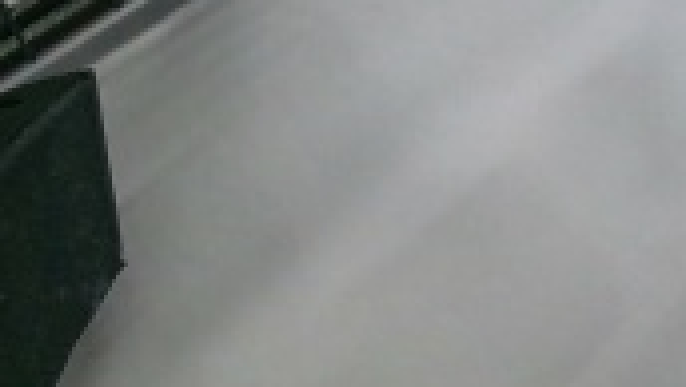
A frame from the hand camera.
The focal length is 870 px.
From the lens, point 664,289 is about 119 millimeters away.
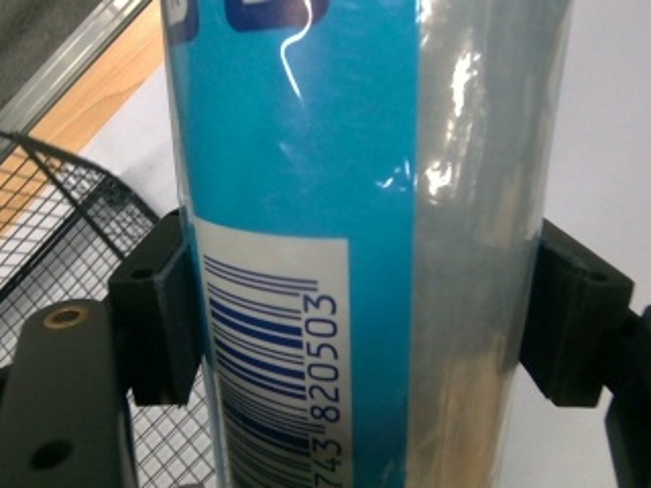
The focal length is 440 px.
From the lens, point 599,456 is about 275 millimeters away.
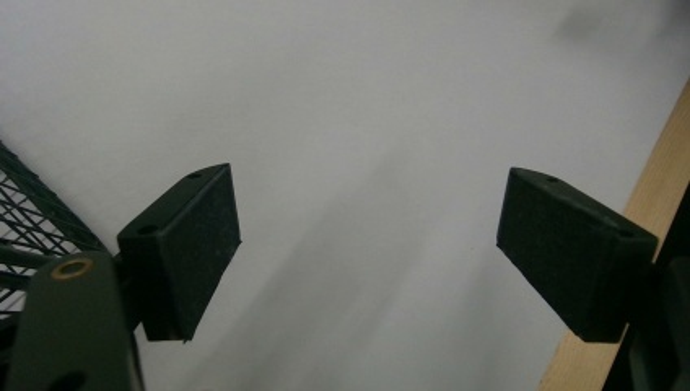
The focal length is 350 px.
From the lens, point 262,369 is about 133 millimeters away.
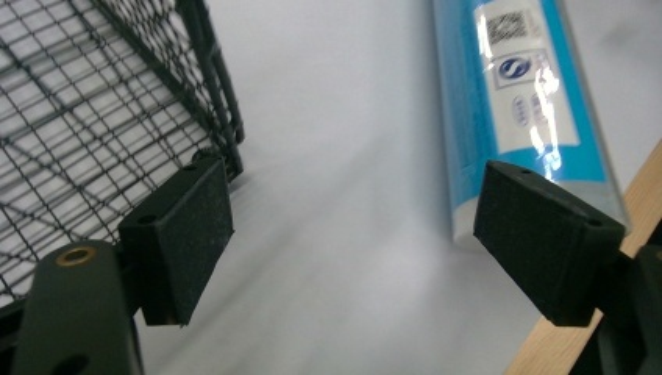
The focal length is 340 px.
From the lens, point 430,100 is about 192 millimeters away.
